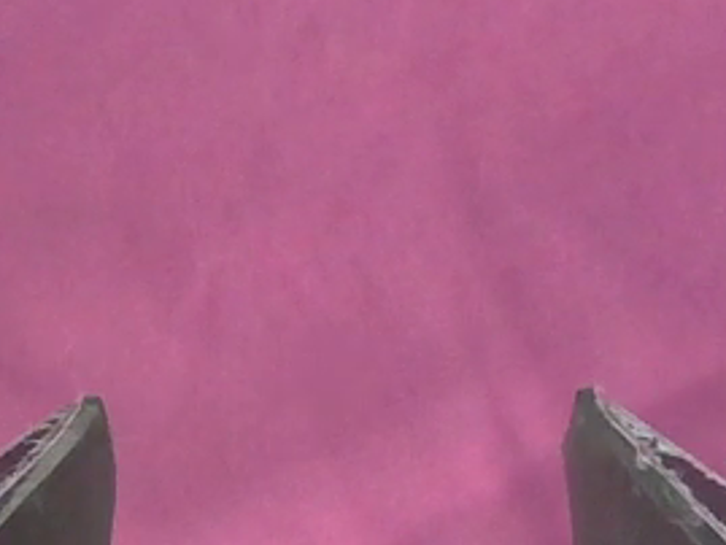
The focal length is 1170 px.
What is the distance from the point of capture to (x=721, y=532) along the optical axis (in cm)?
9.9

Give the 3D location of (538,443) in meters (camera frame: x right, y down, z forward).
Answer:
(0.045, 0.044, 0.302)

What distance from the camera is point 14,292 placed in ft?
1.043

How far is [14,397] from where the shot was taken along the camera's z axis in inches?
12.28

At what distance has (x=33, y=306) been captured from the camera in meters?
0.317

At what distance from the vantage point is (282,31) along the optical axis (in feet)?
1.082

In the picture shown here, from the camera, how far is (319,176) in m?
0.320

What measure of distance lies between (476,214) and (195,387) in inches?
3.47

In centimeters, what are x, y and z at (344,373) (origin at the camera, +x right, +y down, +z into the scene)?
(-0.5, 2.7, 30.8)

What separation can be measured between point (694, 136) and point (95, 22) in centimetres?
17.0

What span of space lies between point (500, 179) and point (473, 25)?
0.148 feet

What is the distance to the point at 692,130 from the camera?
317 mm

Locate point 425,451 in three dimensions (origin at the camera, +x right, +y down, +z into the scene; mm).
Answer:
(16, 47, 303)

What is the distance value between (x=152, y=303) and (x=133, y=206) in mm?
28

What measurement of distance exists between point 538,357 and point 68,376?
0.411 feet

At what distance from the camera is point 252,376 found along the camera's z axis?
0.310 m

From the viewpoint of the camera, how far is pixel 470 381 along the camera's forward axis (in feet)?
1.004
